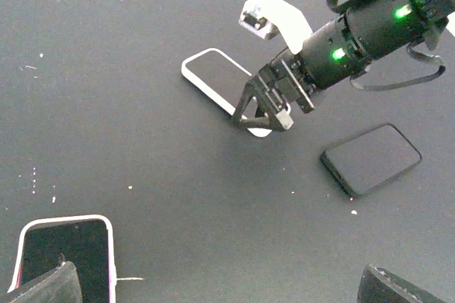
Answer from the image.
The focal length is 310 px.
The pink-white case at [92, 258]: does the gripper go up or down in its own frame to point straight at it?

The gripper should go down.

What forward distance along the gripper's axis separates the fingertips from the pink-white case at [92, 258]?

Something like 0.13 metres.

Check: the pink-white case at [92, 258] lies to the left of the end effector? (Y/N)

Y

